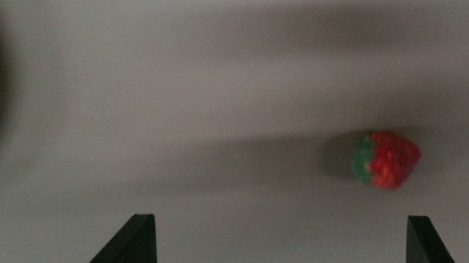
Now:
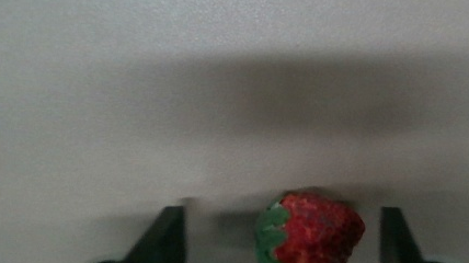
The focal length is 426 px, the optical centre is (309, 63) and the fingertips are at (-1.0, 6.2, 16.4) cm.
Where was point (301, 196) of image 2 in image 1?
[383, 133]
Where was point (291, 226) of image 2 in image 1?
[378, 151]
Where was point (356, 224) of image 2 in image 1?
[417, 151]
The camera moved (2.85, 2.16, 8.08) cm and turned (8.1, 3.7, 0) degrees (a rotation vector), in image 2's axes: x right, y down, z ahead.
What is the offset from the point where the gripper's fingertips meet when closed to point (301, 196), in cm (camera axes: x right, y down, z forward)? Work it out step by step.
In image 1: (383, 133)
Lens distortion: small
Without the rotation = (383, 133) rotated by (-8.1, -3.7, 0) degrees = (357, 196)
Disparity in x = 357 - 301 = 56 px
Pixels from centre = 357 - 309 = 48 px
Depth = (focal length * move right - pixels from centre * move ahead) / disparity = (426 * 2.85 - 48 * 8.08) / 56 = (1214.1 - 387.84) / 56 = 826.26 / 56 = 14.8 cm
Right of the camera = (x - centre x) * depth / focal length = (301 - 309) * 14.8 / 426 = -0.3 cm
Down from the camera = (y - centre y) * depth / focal length = (196 - 63) * 14.8 / 426 = 4.6 cm
Offset = (right, down, depth) - fingertips = (-0.3, 4.6, 14.8) - (-1.0, 6.2, 16.4) = (0.7, -1.6, -1.6) cm
Between the fingers? maybe
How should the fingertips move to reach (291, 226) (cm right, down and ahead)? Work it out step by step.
In image 1: (378, 151)
Lens distortion: small
Without the rotation = (378, 151) rotated by (-8.1, -3.7, 0) degrees = (352, 215)
Disparity in x = 352 - 291 = 61 px
Pixels from centre = 352 - 309 = 43 px
Depth = (focal length * move right - pixels from centre * move ahead) / disparity = (426 * 2.85 - 43 * 8.08) / 61 = (1214.1 - 347.44) / 61 = 866.66 / 61 = 14.2 cm
Right of the camera = (x - centre x) * depth / focal length = (291 - 309) * 14.2 / 426 = -0.6 cm
Down from the camera = (y - centre y) * depth / focal length = (226 - 63) * 14.2 / 426 = 5.4 cm
Offset = (right, down, depth) - fingertips = (-0.6, 5.4, 14.2) - (-1.0, 6.2, 16.4) = (0.4, -0.8, -2.2) cm
Between the fingers? maybe
